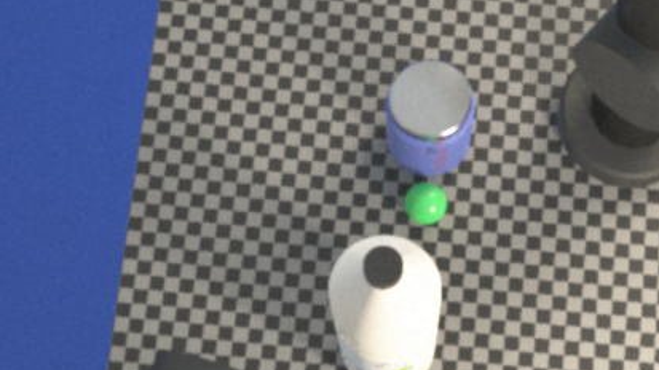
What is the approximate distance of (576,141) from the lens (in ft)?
4.279

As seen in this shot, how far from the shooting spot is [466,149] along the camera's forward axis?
132.2 cm

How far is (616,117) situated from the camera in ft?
4.091

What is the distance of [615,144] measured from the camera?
1.301m

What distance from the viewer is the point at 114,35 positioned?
7.907 feet

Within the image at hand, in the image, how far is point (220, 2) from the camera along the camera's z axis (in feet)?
4.607

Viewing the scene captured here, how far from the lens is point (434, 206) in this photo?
4.235 feet

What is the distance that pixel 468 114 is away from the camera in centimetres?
123.9

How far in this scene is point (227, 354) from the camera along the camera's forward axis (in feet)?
4.249
